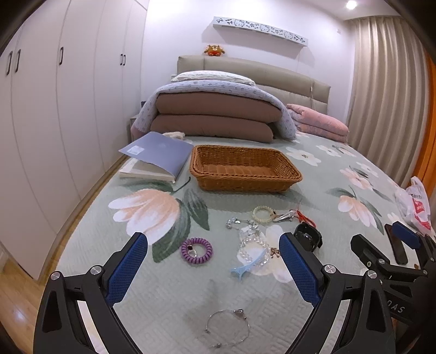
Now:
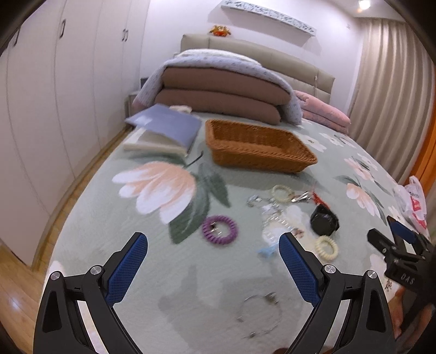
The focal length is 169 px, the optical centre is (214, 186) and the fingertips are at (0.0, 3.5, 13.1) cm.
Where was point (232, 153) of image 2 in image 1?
[214, 179]
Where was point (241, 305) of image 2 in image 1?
[210, 318]
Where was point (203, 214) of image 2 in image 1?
[184, 237]
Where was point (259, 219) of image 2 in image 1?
[236, 240]
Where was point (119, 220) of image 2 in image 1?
[112, 241]
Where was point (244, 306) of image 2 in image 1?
[212, 320]
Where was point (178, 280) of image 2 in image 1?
[156, 295]
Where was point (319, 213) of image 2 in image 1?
[299, 232]
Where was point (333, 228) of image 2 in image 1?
[314, 245]
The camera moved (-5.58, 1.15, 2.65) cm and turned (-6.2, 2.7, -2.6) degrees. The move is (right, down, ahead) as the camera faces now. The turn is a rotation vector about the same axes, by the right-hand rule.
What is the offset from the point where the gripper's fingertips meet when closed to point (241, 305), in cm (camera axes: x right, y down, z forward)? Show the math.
In image 1: (210, 318)
Lens distortion: too large to triangulate
Depth by eye ~ 16.8 cm
Right of the camera ~ 3.4 cm
Down from the camera ~ 14.7 cm
From the fingertips = (right, down, depth) - fingertips = (3.4, 14.7, 16.8) - (0.0, 3.5, 13.1) = (3.4, 11.2, 3.7) cm
Would closing now pinch that exact spot? no
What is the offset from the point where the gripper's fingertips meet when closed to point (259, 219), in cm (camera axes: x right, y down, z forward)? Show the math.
In image 1: (236, 240)
Lens distortion: small
Without the rotation = (236, 240) rotated by (6.2, -2.7, 2.6) degrees = (225, 221)
Disparity in x = 225 - 259 = -34 px
Pixels from centre = 225 - 214 = 11 px
Depth = (focal length * move right - pixels from centre * move ahead) / disparity = (169 * (-5.58) - 11 * 2.65) / (-34) = (-943.02 - 29.15) / (-34) = -972.17 / (-34) = 28.6 cm
Right of the camera ~ 8.0 cm
Down from the camera ~ 5.8 cm
From the fingertips = (right, down, depth) - fingertips = (8.0, 5.8, 28.6) - (0.0, 3.5, 13.1) = (8.0, 2.3, 15.5) cm
Would closing now pinch that exact spot? no
